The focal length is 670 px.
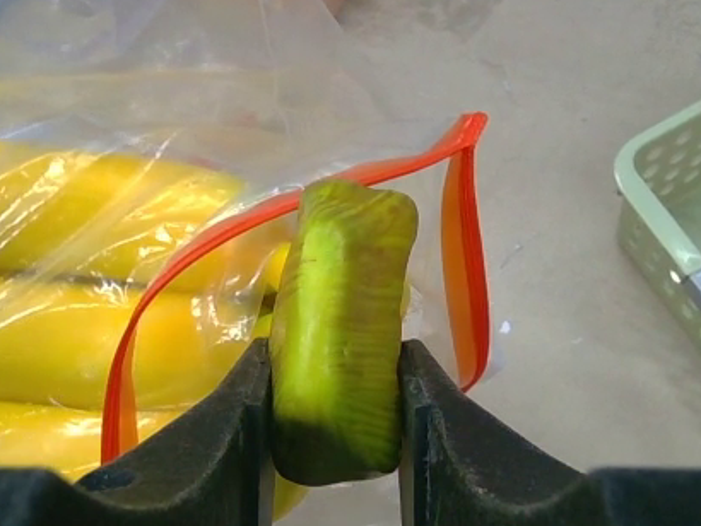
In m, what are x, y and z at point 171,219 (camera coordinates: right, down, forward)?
(-0.044, -0.011, 0.165)

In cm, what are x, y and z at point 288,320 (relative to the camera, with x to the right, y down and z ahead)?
(-1.1, 1.0, 11.7)

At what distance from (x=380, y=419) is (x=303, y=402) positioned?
0.013 metres

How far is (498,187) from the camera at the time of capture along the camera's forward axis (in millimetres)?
397

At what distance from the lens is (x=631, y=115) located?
395 millimetres

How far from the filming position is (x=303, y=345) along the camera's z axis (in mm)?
112

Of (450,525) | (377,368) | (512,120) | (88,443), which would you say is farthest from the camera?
(512,120)

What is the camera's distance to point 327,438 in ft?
0.359

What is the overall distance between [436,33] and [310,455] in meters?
0.390

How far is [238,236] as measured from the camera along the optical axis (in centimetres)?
15.4

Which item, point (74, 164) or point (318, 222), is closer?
point (318, 222)

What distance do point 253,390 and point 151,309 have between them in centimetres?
5.6

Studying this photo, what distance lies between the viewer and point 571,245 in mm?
374

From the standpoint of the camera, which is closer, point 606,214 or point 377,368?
point 377,368

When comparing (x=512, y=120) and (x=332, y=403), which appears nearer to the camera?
(x=332, y=403)

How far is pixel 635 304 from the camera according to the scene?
35.3 centimetres

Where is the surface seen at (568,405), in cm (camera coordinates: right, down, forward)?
(11.2, 7.3, 34.2)

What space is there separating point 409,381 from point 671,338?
275 mm

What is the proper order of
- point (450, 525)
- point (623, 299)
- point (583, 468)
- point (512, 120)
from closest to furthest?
1. point (450, 525)
2. point (583, 468)
3. point (623, 299)
4. point (512, 120)

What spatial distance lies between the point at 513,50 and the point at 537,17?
0.093 ft

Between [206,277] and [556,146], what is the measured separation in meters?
0.296

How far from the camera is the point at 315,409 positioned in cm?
10.9

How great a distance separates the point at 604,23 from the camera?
0.423 meters
